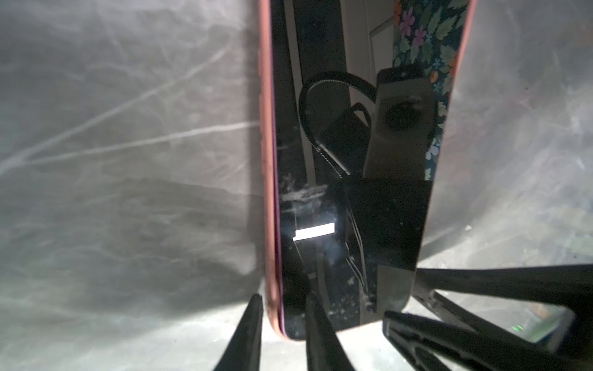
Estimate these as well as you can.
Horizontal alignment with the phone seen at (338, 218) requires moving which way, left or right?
Right
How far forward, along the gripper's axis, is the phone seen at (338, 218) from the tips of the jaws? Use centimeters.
About 1.3 cm
